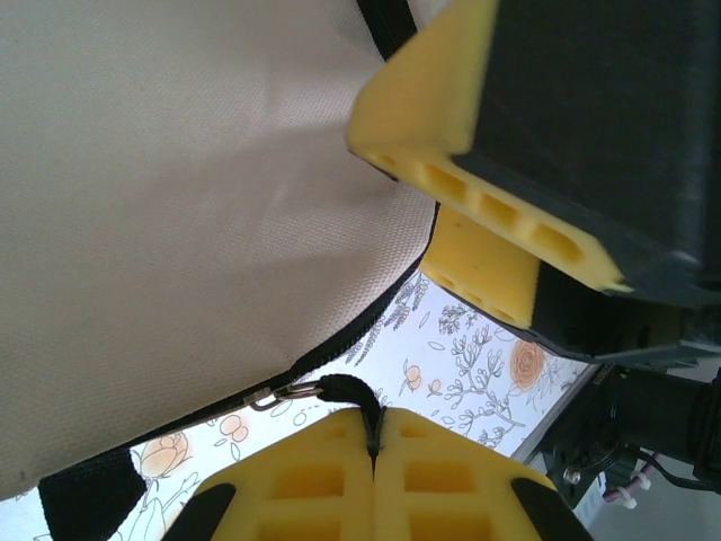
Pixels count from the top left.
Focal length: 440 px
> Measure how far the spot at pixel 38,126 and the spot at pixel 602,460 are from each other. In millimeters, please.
418 millimeters
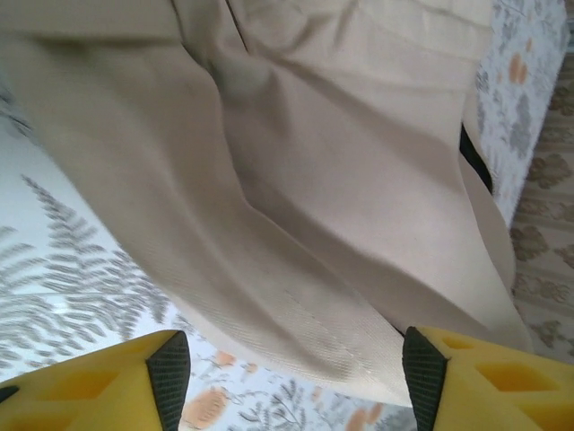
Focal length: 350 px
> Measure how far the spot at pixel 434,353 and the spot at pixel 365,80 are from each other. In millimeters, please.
133 millimeters
